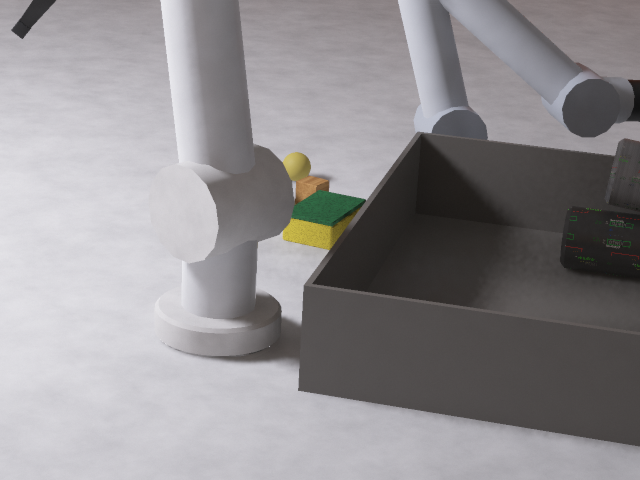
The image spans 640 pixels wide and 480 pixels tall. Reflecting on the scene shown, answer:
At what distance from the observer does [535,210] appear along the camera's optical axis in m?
2.11

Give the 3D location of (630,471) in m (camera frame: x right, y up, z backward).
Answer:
(0.301, -0.225, -1.492)

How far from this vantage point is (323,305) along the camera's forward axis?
157.9cm

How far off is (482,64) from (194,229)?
4.838 ft

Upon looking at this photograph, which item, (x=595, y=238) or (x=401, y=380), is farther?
(x=595, y=238)

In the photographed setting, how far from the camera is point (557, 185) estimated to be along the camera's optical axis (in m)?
2.09

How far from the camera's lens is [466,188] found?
212.6 cm

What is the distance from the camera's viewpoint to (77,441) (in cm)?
149.1

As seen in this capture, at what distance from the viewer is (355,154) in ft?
7.91

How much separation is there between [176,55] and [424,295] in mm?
458

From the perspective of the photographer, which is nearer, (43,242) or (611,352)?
(611,352)

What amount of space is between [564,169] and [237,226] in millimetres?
612

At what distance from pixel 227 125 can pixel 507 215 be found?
2.003 feet

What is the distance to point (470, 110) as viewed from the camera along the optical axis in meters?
2.18

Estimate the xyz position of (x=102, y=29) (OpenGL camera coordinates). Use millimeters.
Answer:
(-441, 427, -3120)

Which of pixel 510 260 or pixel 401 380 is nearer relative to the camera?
pixel 401 380

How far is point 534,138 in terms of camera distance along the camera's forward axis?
254.7 centimetres
